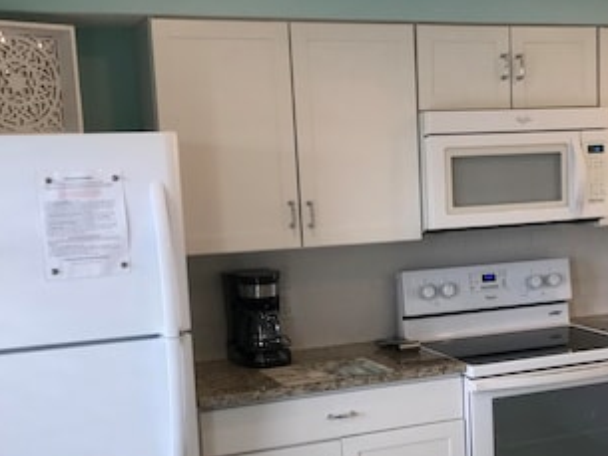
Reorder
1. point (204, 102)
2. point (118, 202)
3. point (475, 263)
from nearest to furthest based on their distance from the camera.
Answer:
1. point (118, 202)
2. point (204, 102)
3. point (475, 263)

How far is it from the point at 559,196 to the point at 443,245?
1.60 ft

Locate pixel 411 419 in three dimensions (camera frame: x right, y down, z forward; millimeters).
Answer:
(349, 625, 3277)

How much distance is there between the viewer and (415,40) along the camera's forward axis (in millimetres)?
3564

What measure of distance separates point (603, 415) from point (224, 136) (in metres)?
1.62

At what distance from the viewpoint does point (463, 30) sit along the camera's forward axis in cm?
362

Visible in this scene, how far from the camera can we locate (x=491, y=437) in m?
3.32

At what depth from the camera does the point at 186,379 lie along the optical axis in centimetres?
284

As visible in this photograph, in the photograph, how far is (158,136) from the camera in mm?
2843

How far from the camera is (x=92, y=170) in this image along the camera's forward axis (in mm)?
2783

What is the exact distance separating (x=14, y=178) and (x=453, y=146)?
151 centimetres

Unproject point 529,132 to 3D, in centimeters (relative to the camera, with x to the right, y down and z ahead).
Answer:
(81, -35, 366)

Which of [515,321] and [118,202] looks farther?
[515,321]

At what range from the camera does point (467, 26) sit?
3625 mm

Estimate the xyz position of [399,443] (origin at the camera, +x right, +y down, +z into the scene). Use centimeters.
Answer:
(31, 70, 326)

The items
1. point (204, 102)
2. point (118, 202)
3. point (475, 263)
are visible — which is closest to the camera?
point (118, 202)

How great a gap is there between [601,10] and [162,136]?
6.01ft

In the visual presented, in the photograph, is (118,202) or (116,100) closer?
(118,202)

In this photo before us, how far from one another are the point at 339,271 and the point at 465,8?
3.43ft

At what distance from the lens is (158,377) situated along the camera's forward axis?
2826mm

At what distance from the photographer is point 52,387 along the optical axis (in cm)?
275

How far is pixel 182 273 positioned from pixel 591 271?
2.00 metres

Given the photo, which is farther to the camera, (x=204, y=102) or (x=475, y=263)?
(x=475, y=263)
